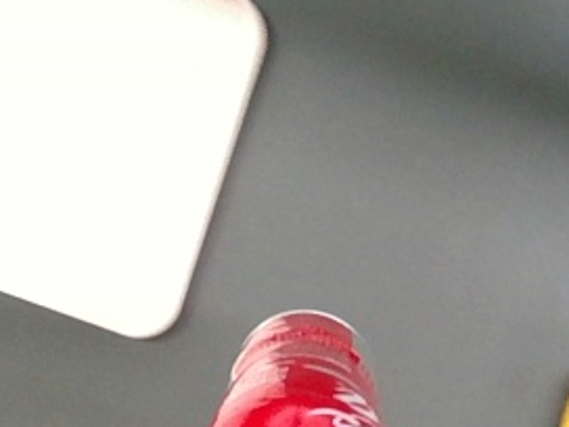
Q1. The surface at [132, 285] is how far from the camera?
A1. 622 millimetres

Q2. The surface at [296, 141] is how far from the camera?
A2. 607 millimetres

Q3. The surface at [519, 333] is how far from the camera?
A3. 594 millimetres

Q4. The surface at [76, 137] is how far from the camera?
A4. 623 millimetres

